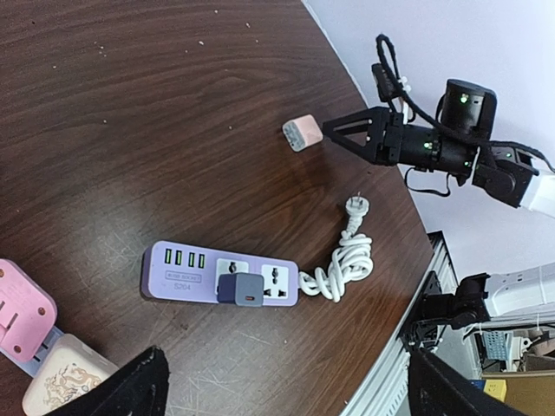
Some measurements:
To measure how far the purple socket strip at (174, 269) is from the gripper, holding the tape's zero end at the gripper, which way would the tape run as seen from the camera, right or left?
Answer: left
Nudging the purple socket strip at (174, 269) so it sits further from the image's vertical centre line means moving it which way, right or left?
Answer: left
